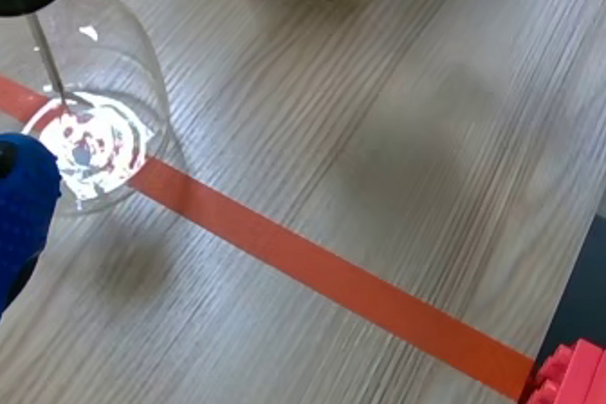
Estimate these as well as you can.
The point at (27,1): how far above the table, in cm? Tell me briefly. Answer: The point at (27,1) is 12 centimetres above the table.
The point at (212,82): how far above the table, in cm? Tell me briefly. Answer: Relative to the table, the height of the point at (212,82) is 0 centimetres.
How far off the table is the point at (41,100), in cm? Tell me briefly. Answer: Relative to the table, the height of the point at (41,100) is 7 centimetres.
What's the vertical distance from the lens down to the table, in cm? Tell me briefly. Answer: The camera is 31 centimetres above the table.
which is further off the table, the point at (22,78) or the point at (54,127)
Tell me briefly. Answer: The one that's higher is the point at (22,78).
